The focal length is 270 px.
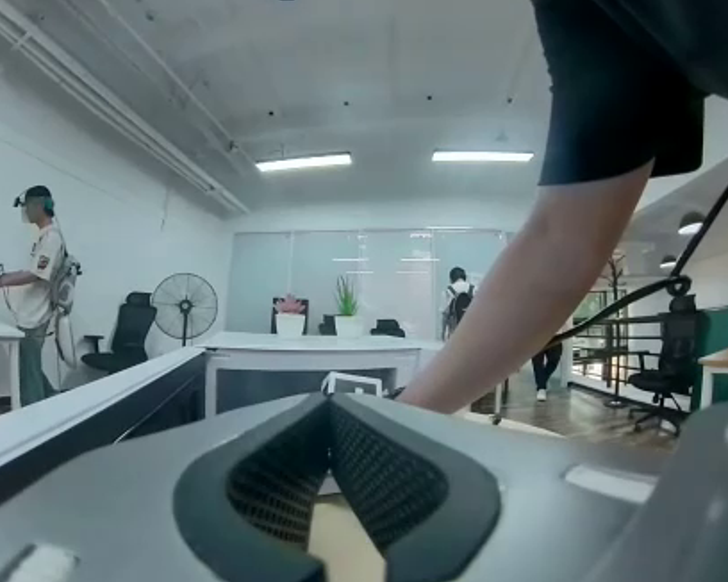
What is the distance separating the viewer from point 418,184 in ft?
14.032

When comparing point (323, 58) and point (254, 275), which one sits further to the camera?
point (254, 275)

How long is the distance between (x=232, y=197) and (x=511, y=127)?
171.72 inches

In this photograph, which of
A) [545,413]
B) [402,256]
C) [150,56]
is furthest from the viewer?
[402,256]

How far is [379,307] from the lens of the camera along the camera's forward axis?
4.127m

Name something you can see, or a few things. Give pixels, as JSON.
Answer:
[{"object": "person", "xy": [40, 284]}]

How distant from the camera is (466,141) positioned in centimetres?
371.6

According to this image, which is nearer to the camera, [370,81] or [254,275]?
[370,81]

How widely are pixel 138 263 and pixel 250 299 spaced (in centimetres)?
188.5

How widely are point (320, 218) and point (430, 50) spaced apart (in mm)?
2876

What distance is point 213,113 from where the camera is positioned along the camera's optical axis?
3045mm

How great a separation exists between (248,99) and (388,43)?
1.945 m

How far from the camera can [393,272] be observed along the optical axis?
4.175m

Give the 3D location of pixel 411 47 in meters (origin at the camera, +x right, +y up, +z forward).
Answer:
(0.580, 2.615, 2.266)

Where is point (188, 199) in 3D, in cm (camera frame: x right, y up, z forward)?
(-258.8, 134.7, 334.6)

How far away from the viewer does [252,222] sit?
433.5cm

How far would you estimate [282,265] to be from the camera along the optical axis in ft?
13.907

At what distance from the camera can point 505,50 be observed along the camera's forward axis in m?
2.193
